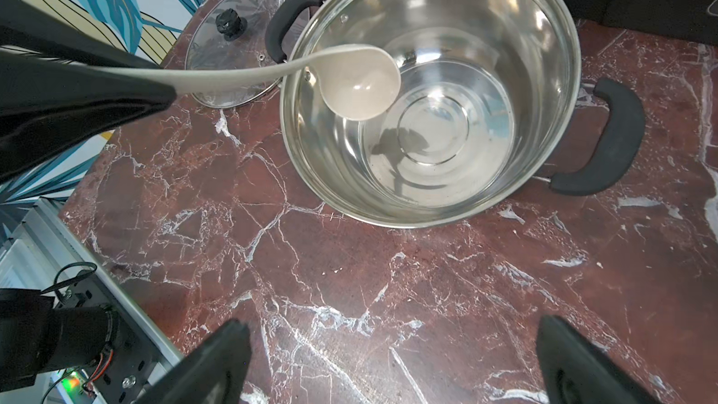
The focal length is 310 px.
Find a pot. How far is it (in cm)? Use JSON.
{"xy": [471, 21], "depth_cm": 32.7}
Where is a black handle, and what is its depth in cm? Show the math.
Position in the image: (620, 141)
Edges: (579, 195), (630, 89)
Size in the image = √((630 - 579)² + (195 - 89)²) = 118 px
Real size ≈ 7.6 cm
Distance from the camera = focal length × real size / size in the image = 310 × 7.6 / 118 = 20.0 cm
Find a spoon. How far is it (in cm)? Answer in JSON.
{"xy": [356, 71], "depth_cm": 31.5}
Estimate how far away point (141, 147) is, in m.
0.513
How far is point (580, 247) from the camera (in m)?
0.290
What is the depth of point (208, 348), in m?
0.079
